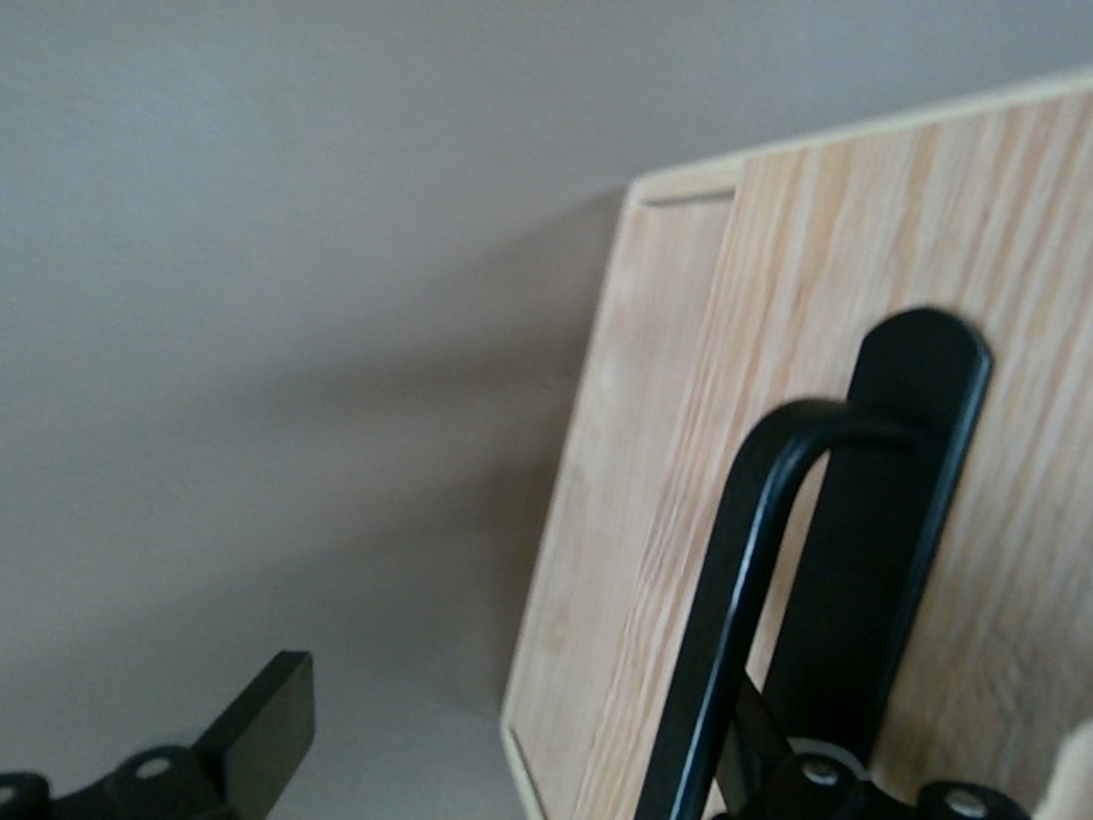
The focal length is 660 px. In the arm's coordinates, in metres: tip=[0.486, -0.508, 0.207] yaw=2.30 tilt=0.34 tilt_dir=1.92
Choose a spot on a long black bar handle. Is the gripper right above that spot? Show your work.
Long black bar handle: at (735, 598)
Where the gripper would land: (401, 413)
Offset right in the picture ~ 0.029 m
Offset up in the picture ~ 0.033 m, after correcting for the viewing angle (in raw pixels, the point is below the landing spot)
Picture right, in the arm's axes = (cos(yaw), sin(yaw)) = (cos(2.30), sin(2.30)) = (-0.666, 0.746)
Picture up, in the arm's axes = (-sin(yaw), cos(yaw)) = (-0.746, -0.666)
Move = offset right * picture right + offset up * picture up = 0.029 * (-0.666, 0.746) + 0.033 * (-0.746, -0.666) = (-0.044, 0.000) m
Goal = tip + move = (0.486, -0.508) + (-0.044, 0.000) = (0.442, -0.508) m
Distance to move = sqrt((-0.044)**2 + 0.000**2) = 0.044 m
Lined up (within 0.02 m)? 0.044 >= 0.02, so no
